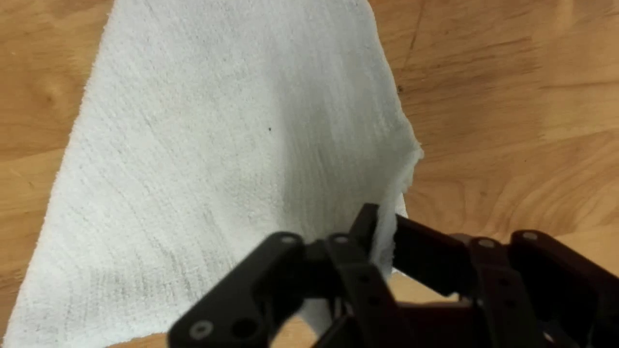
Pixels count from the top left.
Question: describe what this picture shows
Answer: A black gripper is pinching the edge of a white cloth spread on a light wood surface.

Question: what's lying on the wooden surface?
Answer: A white cloth is lying on the wooden surface.

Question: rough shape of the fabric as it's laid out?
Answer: roughly triangular

Question: How far is the cloth at (208, 145) from where the picture was taken?
Answer: 23.7 centimeters

